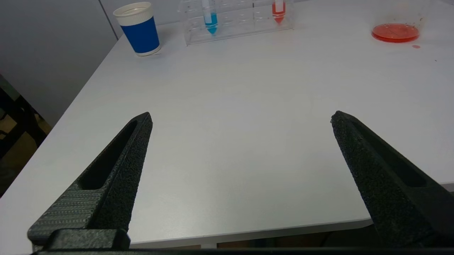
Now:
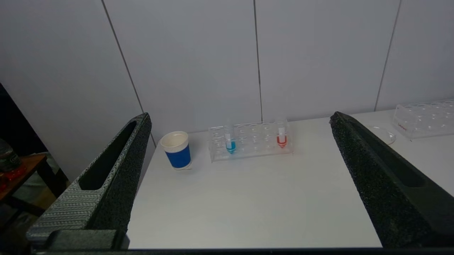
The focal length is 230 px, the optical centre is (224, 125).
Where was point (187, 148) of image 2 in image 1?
[152, 21]
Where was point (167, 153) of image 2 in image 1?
[124, 28]
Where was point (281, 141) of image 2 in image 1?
[278, 10]
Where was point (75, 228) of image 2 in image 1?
on the gripper
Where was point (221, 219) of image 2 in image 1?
[196, 93]
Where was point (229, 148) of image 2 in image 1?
[208, 23]
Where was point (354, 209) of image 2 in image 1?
[380, 70]
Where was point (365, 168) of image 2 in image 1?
on the gripper
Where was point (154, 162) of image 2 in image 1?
[114, 53]
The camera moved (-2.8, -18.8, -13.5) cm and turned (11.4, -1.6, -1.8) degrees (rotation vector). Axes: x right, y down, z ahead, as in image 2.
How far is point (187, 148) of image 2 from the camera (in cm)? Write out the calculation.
Match in image 1: (152, 21)
Lens distortion: small
Without the rotation = (152, 21) rotated by (-11.4, 1.6, 1.8) degrees = (166, 71)
Parallax in y = 71 - 148 = -77 px
Pixels from centre = 71 - 125 = -54 px
Depth = (focal length · move down - pixels from centre · move ahead) / parallax = (230 · (-18.8) - (-54) · (-13.5)) / (-77) = (-4324 - 729) / (-77) = -5053 / (-77) = 65.6 cm
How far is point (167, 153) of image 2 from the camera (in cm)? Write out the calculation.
Match in image 1: (124, 28)
Lens distortion: small
Without the rotation = (124, 28) rotated by (-11.4, 1.6, 1.8) degrees = (140, 76)
Parallax in y = 76 - 153 = -77 px
Pixels from centre = 76 - 125 = -49 px
Depth = (focal length · move down - pixels from centre · move ahead) / parallax = (230 · (-18.8) - (-49) · (-13.5)) / (-77) = (-4324 - 661.5) / (-77) = -4985.5 / (-77) = 64.7 cm
